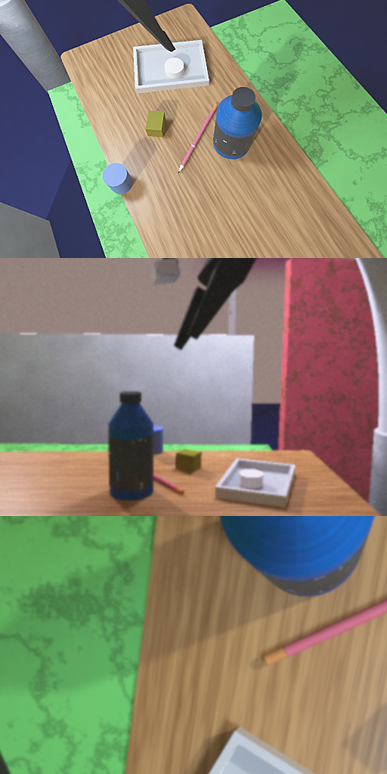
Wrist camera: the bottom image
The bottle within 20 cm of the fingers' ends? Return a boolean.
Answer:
True
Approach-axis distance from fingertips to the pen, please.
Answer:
18.7 cm
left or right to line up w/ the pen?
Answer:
Right
